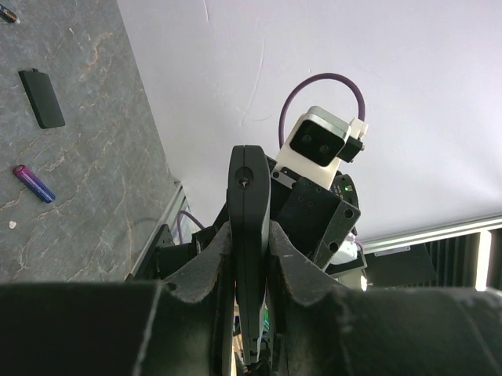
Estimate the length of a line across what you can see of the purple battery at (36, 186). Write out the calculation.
Real size ≈ 4.2 cm
Edge pixels: (17, 167), (51, 201)
Size in the image = sqrt((51 - 17)^2 + (201 - 167)^2) = 48 px
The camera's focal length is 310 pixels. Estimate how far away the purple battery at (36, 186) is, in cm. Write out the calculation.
Depth = focal length * real size / size in the image = 310 * 4.2 / 48 = 27.1 cm
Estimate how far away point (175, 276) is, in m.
0.083
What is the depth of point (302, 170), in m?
0.288
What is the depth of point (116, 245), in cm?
41.2
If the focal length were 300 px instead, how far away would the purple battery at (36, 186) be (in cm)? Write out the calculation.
Depth = focal length * real size / size in the image = 300 * 4.2 / 48 = 26.2 cm
